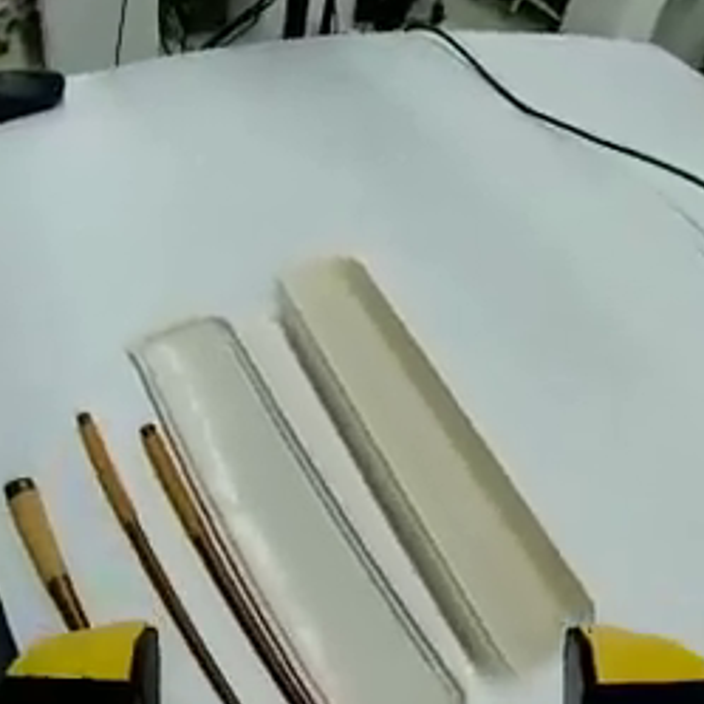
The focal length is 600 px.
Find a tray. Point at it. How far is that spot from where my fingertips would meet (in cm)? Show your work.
Where the fingertips would meet: at (396, 611), depth ≈ 12.8 cm
Tray: at (501, 583), depth ≈ 24.7 cm
Forward = object depth − fingertip depth = 24.7 − 12.8 = 11.9 cm
Right of the fingertips ≈ 5.7 cm
Down from the fingertips ≈ 4.1 cm
Total distance = √(forward² + right² + down²) = √(11.9² + 5.7² + 4.1²) = 13.8 cm
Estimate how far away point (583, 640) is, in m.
0.092
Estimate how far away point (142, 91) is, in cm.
49.1
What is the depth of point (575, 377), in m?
0.344
